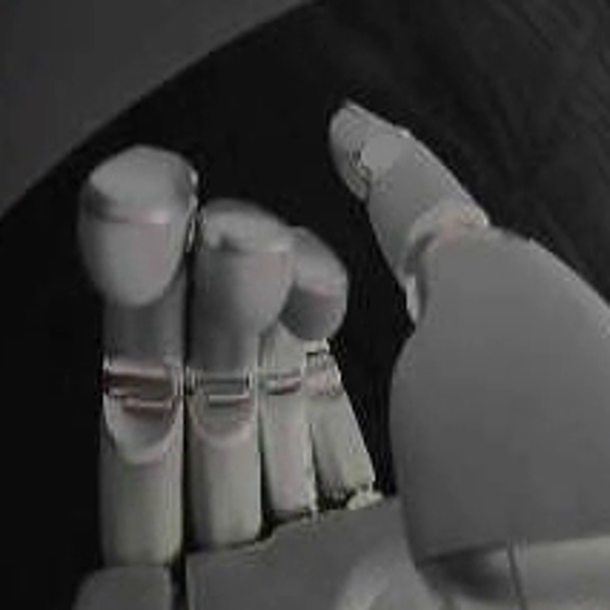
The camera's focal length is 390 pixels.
Based on this photo, what's the distance between the surface at (585, 196) and the surface at (61, 136)? A rough figure will do.
Answer: My estimate is 1491 millimetres.
Looking at this photo, is the surface at (585, 196) farther from the camera than the surface at (61, 136)? (yes/no)
Answer: yes
Which of the surface at (90, 44) or the surface at (462, 4) is the shorter distance from the camera?
Answer: the surface at (90, 44)
Is the surface at (514, 147) nearer than 500 millimetres to the camera or not? (yes/no)
Answer: no
Tell me how far into the scene the surface at (554, 196) sits, measured from the camera. A rough figure will do.
Answer: Close to 1052 millimetres.
distance from camera to the surface at (473, 18)? A rough figure will do.
Answer: The camera is 1083 millimetres from the surface at (473, 18).
